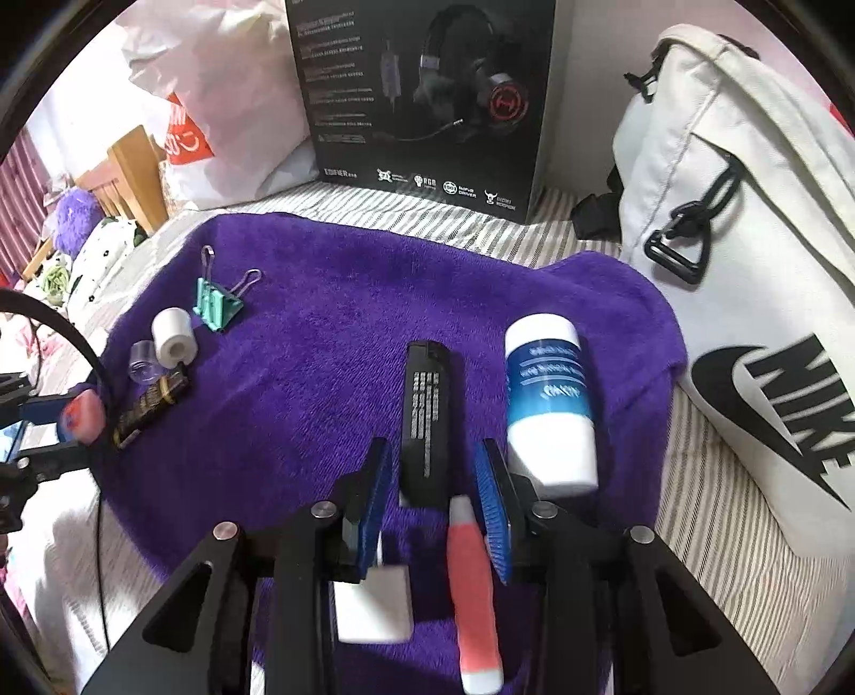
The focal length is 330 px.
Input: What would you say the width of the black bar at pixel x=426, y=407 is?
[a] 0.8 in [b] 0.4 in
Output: [a] 0.8 in
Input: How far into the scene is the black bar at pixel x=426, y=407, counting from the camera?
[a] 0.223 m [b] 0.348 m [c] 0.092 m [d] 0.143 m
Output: [d] 0.143 m
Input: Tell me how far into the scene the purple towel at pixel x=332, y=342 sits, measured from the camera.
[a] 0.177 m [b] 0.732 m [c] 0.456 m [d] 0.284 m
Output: [a] 0.177 m
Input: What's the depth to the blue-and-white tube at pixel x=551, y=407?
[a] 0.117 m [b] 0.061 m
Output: [a] 0.117 m
